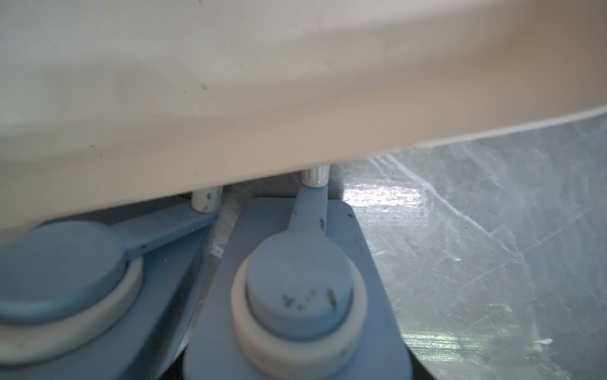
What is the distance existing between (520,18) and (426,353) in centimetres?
21.6

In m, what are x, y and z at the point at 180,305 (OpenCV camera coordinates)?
(-0.042, 0.040, 0.076)

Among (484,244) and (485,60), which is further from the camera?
(484,244)

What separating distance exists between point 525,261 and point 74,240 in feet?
0.715

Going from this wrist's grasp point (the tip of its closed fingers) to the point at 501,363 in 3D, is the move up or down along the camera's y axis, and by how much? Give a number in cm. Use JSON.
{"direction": "down", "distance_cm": 9.3}

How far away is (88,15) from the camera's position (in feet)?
0.253

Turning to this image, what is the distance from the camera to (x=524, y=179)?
0.106 metres

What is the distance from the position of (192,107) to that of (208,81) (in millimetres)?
13

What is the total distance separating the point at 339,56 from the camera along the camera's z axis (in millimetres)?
81

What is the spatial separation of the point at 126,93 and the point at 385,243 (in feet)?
0.479

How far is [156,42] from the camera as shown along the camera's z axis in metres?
0.081

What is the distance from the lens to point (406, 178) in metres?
0.107

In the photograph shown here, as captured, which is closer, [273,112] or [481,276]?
[273,112]

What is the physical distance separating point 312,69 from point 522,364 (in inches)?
11.24

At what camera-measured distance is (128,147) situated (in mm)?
96

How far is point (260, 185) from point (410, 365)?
8.5 centimetres

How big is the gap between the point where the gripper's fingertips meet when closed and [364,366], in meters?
0.052

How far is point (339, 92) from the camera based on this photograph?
0.284 ft

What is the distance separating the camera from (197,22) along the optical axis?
7.7 centimetres

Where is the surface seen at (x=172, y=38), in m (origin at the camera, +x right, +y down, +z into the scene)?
(-0.047, -0.052, 0.080)

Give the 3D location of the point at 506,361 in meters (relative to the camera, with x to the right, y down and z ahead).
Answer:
(0.181, 0.141, 0.183)

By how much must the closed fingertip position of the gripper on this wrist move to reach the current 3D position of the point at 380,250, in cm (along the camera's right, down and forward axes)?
(5.0, -1.5, 3.3)

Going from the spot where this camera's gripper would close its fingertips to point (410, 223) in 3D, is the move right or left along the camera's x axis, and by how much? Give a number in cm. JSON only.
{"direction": "right", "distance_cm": 6.3}

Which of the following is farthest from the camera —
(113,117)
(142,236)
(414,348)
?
(414,348)

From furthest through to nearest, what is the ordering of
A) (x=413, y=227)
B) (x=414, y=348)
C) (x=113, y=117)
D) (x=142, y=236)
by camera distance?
1. (x=414, y=348)
2. (x=413, y=227)
3. (x=113, y=117)
4. (x=142, y=236)

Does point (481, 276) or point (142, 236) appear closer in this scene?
point (142, 236)

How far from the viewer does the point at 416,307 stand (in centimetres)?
15.3
